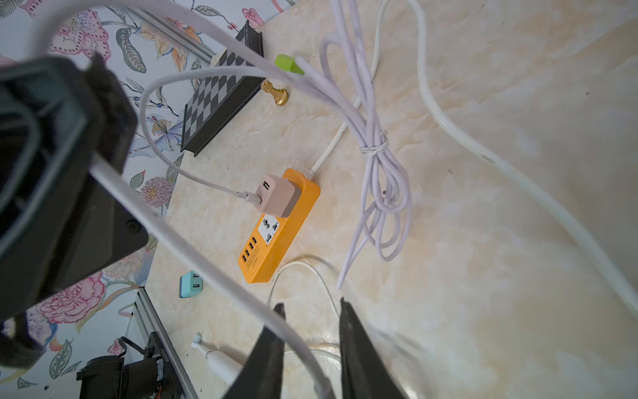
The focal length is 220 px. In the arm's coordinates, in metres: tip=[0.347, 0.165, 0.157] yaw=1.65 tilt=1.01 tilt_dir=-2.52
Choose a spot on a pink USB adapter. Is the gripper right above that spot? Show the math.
Pink USB adapter: pixel (275, 197)
Spot straight below the gripper: (415, 297)
Offset right in the image: about -0.122 m
Offset up in the image: about 0.097 m
Image right, in the arm's axes = (cos(yaw), sin(yaw)) = (cos(1.65), sin(1.65)) = (-0.079, 0.997)
Image up, in the arm's axes = (-sin(yaw), cos(yaw)) = (-0.997, -0.079)
Move = offset right * image right + offset up * image up = -0.122 * (-0.079, 0.997) + 0.097 * (-0.997, -0.079) = (-0.087, -0.129) m
Target = tip + move = (0.347, 0.165) + (-0.087, -0.129) = (0.260, 0.036) m
Distance to move = sqrt((-0.087)^2 + (-0.129)^2) = 0.156 m
Lined up (within 0.02 m)? 0.156 >= 0.02, so no
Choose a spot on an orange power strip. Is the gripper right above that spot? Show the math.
Orange power strip: pixel (280, 235)
Spot straight below the gripper: (415, 297)
Offset right in the image: about -0.153 m
Offset up in the image: about 0.064 m
Image right, in the arm's axes = (cos(yaw), sin(yaw)) = (cos(1.65), sin(1.65)) = (-0.079, 0.997)
Image up, in the arm's axes = (-sin(yaw), cos(yaw)) = (-0.997, -0.079)
Move = offset right * image right + offset up * image up = -0.153 * (-0.079, 0.997) + 0.064 * (-0.997, -0.079) = (-0.052, -0.158) m
Target = tip + move = (0.347, 0.165) + (-0.052, -0.158) = (0.295, 0.007) m
Distance to move = sqrt((-0.052)^2 + (-0.158)^2) = 0.166 m
Lined up (within 0.02 m)? 0.166 >= 0.02, so no
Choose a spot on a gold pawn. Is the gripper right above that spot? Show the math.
Gold pawn: pixel (275, 94)
Spot straight below the gripper: (415, 297)
Offset right in the image: about -0.180 m
Offset up in the image: about 0.293 m
Image right, in the arm's axes = (cos(yaw), sin(yaw)) = (cos(1.65), sin(1.65)) = (-0.079, 0.997)
Image up, in the arm's axes = (-sin(yaw), cos(yaw)) = (-0.997, -0.079)
Move = offset right * image right + offset up * image up = -0.180 * (-0.079, 0.997) + 0.293 * (-0.997, -0.079) = (-0.278, -0.203) m
Target = tip + move = (0.347, 0.165) + (-0.278, -0.203) = (0.069, -0.038) m
Distance to move = sqrt((-0.278)^2 + (-0.203)^2) = 0.344 m
Lined up (within 0.02 m)? 0.344 >= 0.02, so no
